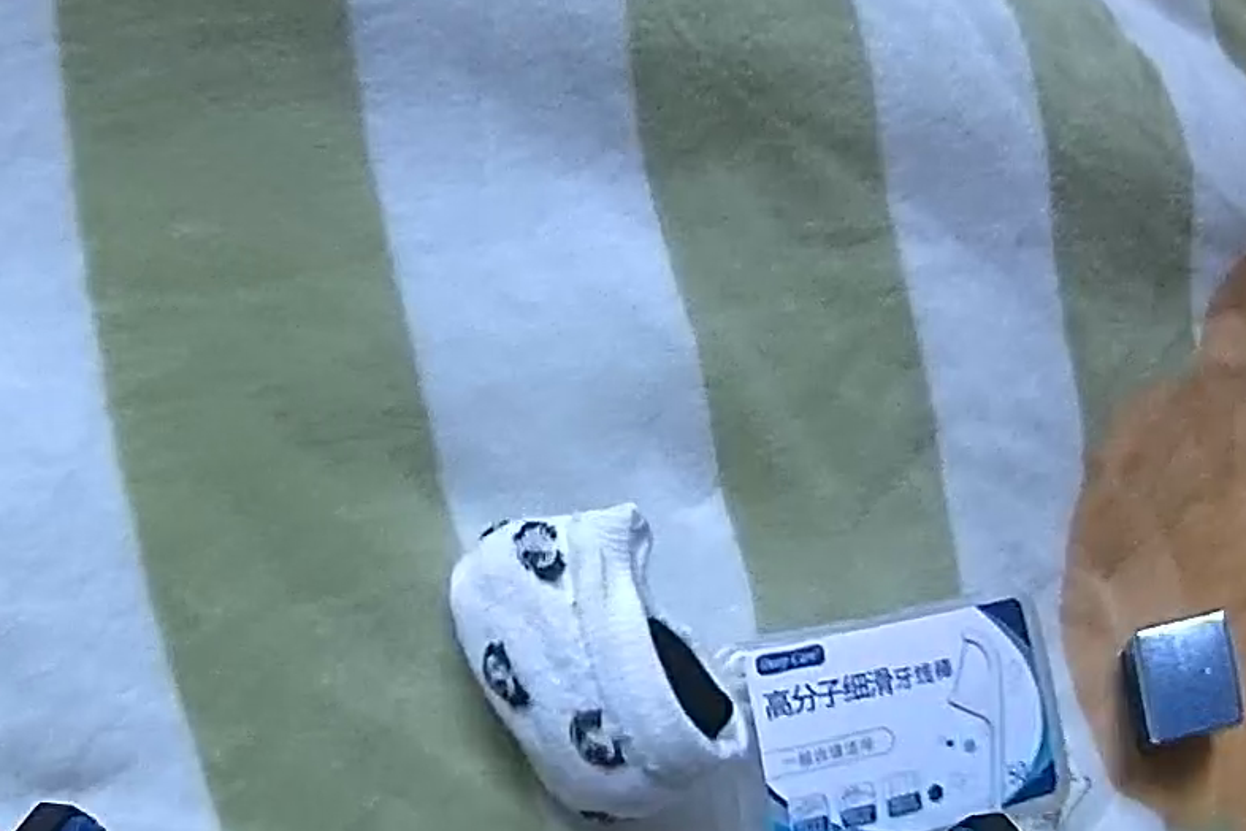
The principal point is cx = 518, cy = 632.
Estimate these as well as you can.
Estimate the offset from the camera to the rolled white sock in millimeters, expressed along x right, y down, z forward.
(12, 23, 211)
